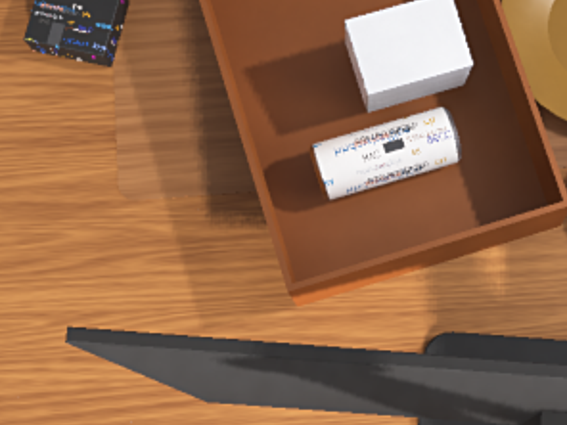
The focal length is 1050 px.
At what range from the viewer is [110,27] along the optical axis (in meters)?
1.050

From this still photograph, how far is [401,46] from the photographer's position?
3.099 feet

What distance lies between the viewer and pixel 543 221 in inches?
36.68

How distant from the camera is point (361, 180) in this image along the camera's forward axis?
3.167 ft

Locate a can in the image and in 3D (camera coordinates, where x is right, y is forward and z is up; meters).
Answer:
(385, 154), at (0.093, 0.957, 0.053)

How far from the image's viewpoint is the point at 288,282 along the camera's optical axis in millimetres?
917

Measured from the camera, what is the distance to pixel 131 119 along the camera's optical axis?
1.054m
